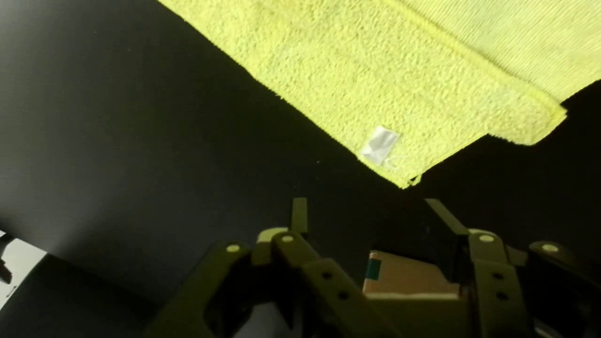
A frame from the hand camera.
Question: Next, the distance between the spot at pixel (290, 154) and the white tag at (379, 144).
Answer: 87mm

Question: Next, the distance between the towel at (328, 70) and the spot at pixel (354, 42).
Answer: 30mm

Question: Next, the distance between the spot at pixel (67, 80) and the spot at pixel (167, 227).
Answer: 218mm

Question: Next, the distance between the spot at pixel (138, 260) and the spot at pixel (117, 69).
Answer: 327mm

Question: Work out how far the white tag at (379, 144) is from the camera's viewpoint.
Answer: 291mm

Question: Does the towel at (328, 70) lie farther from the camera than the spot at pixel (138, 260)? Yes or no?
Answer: no

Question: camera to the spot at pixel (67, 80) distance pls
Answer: 364mm

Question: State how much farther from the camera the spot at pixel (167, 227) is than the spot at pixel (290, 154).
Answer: 149mm

